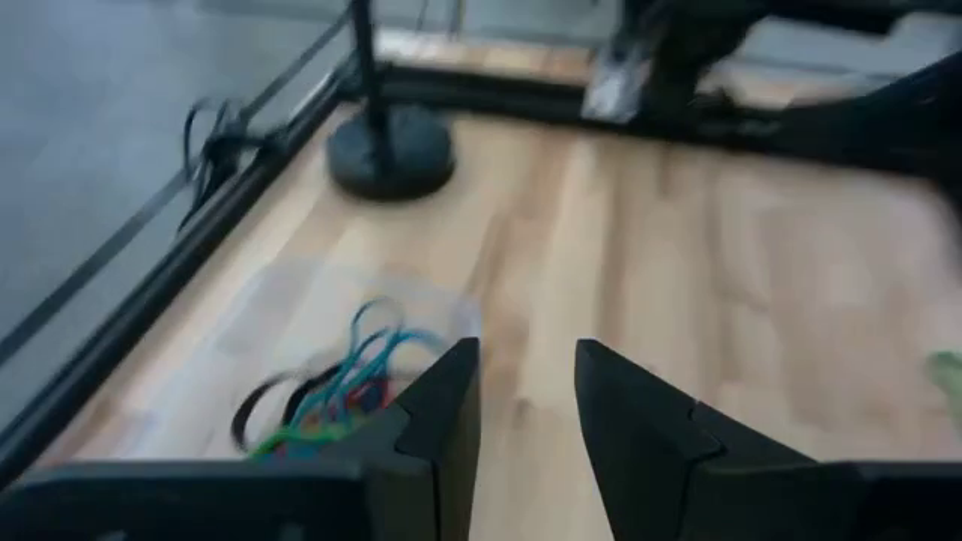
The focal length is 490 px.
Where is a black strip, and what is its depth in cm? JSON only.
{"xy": [27, 435], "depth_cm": 28.7}
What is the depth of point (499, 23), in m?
2.592
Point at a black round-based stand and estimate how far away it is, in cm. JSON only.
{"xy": [399, 172], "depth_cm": 43.8}
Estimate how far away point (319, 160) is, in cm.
49.1
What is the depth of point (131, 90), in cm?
223.4
